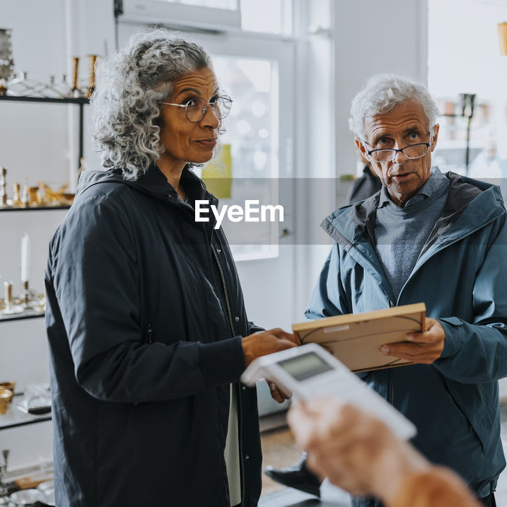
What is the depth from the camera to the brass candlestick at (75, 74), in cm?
294.1
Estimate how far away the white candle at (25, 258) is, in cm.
285.5
